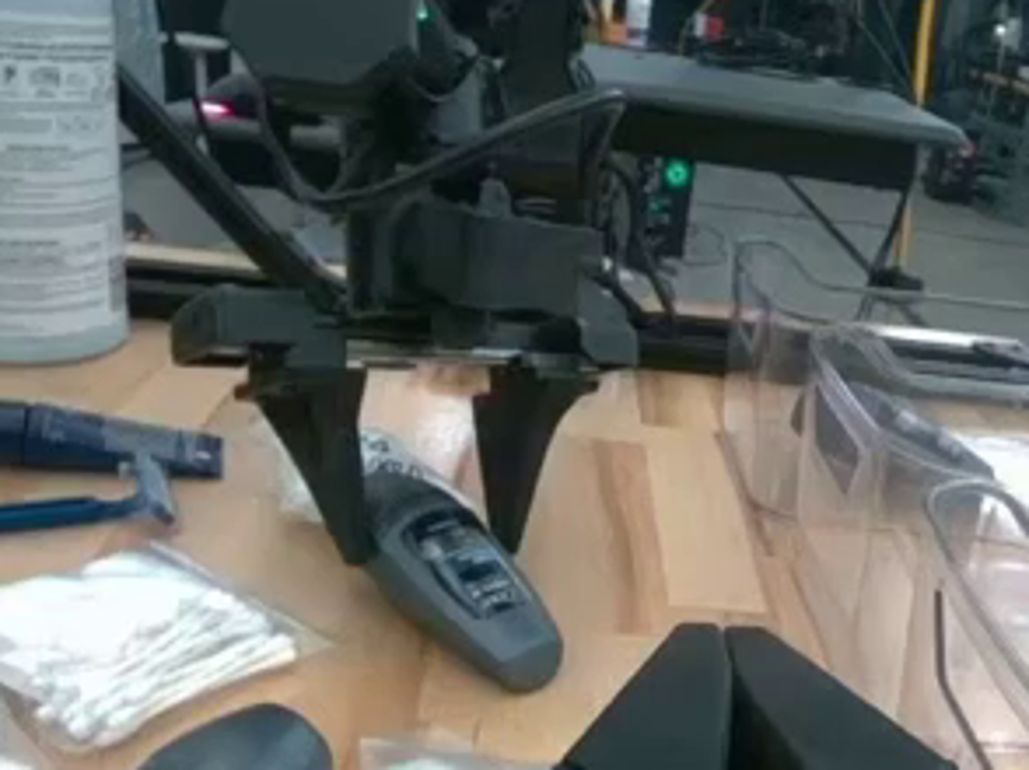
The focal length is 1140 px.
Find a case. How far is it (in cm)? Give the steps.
Location: (474, 596)
Edge pixels: (413, 618), (495, 537)
Size in the image = √((495 − 413)² + (618 − 537)²) = 115 px
Real size ≈ 4.3 cm
Depth = focal length × real size ÷ size in the image = 1140 × 4.3 ÷ 115 = 42.6 cm
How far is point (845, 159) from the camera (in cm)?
107.5
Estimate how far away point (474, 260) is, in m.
0.391
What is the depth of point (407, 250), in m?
0.405
